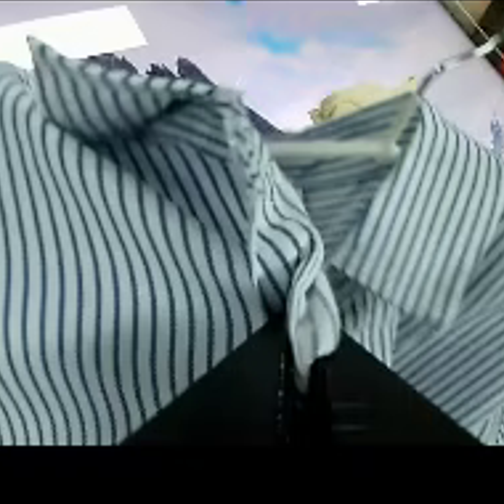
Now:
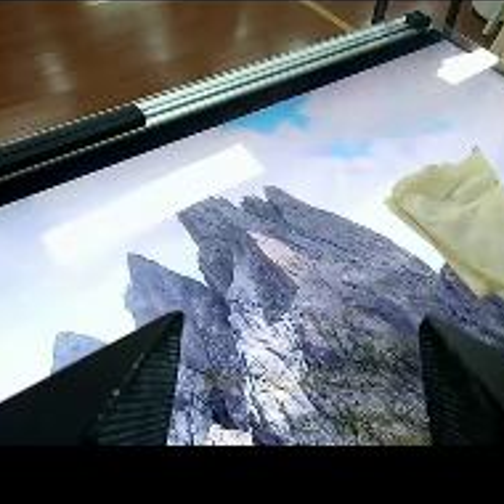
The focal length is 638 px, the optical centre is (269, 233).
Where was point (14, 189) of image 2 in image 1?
out of view
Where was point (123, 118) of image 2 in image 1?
out of view
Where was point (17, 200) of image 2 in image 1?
out of view
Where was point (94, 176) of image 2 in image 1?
out of view
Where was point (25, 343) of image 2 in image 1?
out of view
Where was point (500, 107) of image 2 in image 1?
[434, 44]
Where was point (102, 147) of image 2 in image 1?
out of view
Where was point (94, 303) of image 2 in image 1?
out of view
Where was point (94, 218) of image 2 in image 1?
out of view
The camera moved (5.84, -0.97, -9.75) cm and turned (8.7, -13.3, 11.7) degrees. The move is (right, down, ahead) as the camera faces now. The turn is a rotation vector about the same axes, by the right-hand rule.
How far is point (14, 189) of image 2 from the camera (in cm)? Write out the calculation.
Same point in image 1: out of view, so can't triangulate
Estimated depth: about 83.5 cm
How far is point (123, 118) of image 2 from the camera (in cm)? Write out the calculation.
Same point in image 1: out of view, so can't triangulate
Estimated depth: about 88.1 cm
